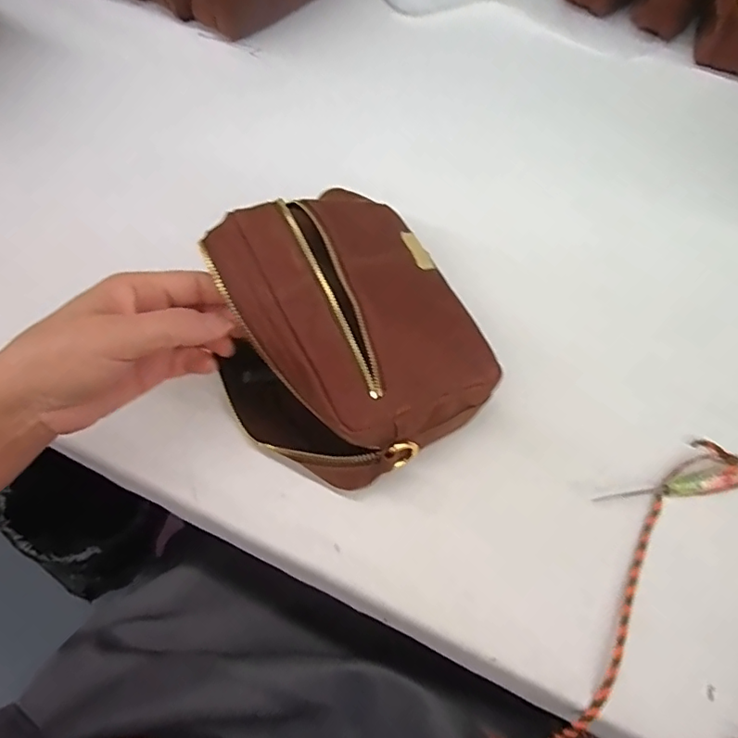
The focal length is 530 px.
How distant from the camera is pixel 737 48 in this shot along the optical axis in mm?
542

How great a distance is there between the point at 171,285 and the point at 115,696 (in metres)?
0.312

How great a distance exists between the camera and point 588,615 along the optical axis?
1.037ft

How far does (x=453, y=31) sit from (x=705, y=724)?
2.018 feet

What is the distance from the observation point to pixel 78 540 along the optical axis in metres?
0.806

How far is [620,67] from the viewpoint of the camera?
546mm

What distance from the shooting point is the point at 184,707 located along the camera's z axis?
1.313 feet

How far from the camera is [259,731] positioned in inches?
17.00

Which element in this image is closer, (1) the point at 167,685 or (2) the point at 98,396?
(2) the point at 98,396

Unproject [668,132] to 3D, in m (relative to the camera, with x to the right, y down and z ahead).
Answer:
(0.282, -0.225, 0.508)

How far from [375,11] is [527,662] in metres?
0.628

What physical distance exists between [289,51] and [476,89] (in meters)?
0.202

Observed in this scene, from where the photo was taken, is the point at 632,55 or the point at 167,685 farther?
the point at 632,55

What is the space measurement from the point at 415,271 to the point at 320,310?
70 millimetres

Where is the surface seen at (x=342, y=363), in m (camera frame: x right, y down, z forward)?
(-0.015, -0.003, 0.284)

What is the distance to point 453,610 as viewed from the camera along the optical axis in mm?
324

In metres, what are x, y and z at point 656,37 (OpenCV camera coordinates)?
(0.319, -0.370, 0.591)

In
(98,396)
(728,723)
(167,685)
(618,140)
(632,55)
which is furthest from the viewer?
(632,55)

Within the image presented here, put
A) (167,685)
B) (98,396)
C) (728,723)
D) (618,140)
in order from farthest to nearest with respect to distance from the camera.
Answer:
(618,140), (167,685), (728,723), (98,396)

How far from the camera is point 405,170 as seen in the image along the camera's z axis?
48.4 centimetres

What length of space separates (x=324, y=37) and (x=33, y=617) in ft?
3.145

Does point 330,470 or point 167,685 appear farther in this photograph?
point 167,685

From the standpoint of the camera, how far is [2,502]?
2.650ft
